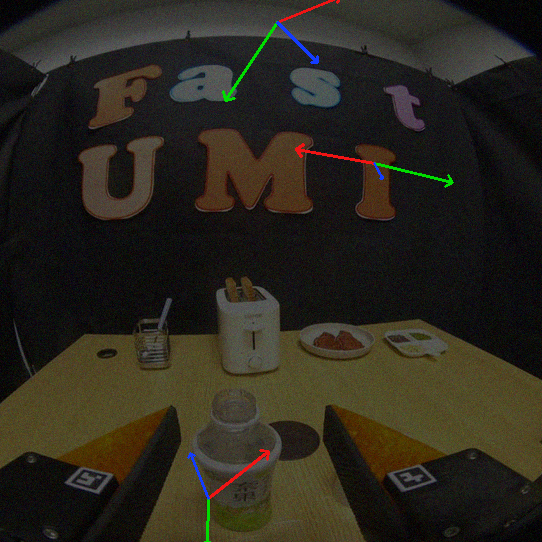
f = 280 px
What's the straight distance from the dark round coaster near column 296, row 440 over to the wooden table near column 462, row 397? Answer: Approx. 32.4 centimeters.
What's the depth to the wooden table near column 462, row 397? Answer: Approx. 38.1 centimeters.
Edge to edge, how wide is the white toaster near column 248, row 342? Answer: Approx. 10.7 centimeters.
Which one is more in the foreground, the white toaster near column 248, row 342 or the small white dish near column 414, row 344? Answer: The white toaster.
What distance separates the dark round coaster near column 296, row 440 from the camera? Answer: Approx. 34.5 centimeters.
